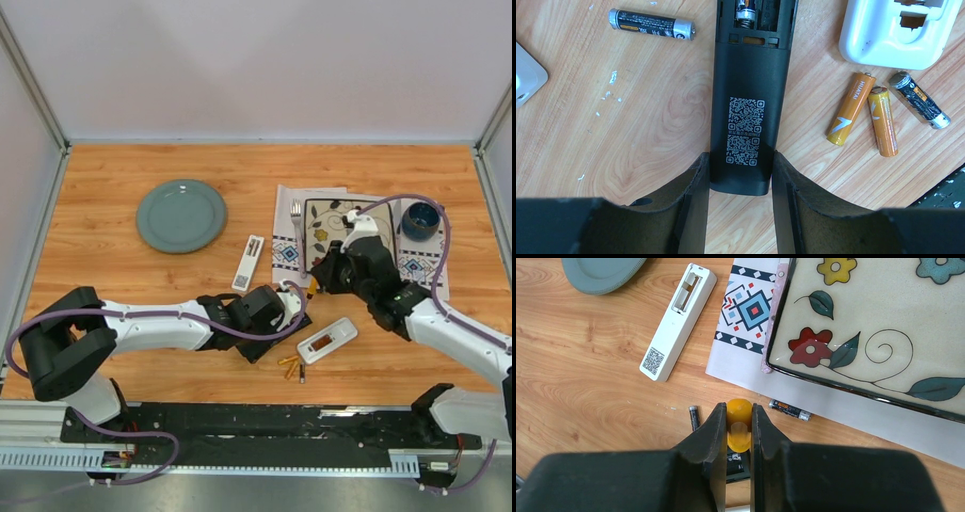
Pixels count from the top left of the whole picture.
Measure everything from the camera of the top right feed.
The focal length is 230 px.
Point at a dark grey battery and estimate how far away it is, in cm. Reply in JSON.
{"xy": [919, 99], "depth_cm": 12.6}
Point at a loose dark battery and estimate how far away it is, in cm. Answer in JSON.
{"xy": [652, 24], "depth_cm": 11.5}
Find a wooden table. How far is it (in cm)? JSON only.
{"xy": [648, 132], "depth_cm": 14.7}
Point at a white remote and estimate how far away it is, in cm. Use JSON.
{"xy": [897, 31], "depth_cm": 10.2}
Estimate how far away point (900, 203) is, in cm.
16.3
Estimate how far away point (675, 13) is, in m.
0.121
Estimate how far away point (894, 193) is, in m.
0.160
